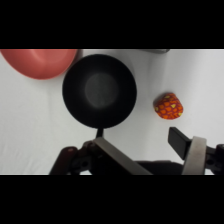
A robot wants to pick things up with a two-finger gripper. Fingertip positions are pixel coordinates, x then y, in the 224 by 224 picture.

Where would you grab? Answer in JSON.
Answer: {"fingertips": [[157, 119], [177, 91]]}

